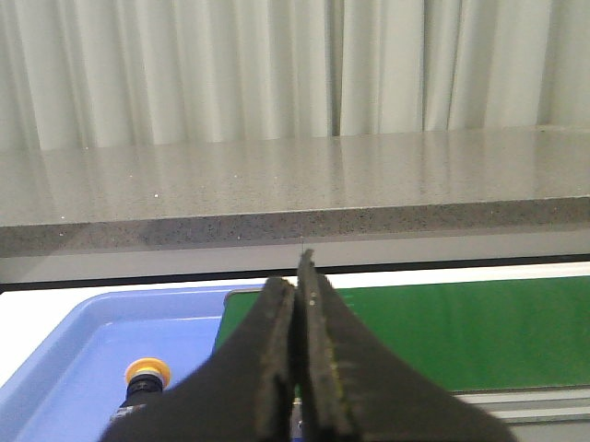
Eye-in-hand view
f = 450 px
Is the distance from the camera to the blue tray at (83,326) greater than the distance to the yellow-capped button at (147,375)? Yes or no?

Yes

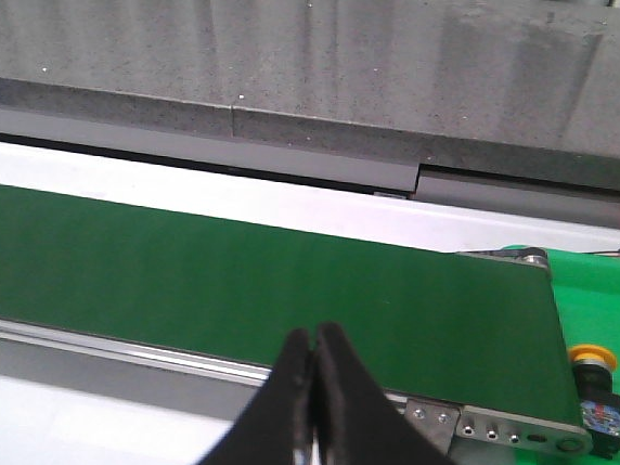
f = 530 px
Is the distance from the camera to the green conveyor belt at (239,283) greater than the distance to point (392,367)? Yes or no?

Yes

